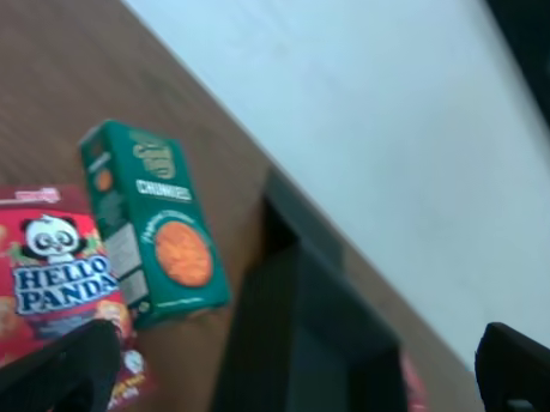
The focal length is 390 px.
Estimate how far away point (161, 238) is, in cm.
28.9
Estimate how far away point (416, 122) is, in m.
0.63
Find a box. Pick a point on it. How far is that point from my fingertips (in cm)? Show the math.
Where the fingertips would meet: pixel (291, 342), depth ≈ 9.5 cm
Box: pixel (144, 203), depth ≈ 29.5 cm
Forward = object depth − fingertip depth = 29.5 − 9.5 = 20.0 cm
Right of the fingertips ≈ -11.3 cm
Down from the fingertips ≈ -3.5 cm
Straight-line distance = √(forward² + right² + down²) = √(20.0² + (-11.3)² + (-3.5)²) = 23.2 cm
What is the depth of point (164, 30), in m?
0.55
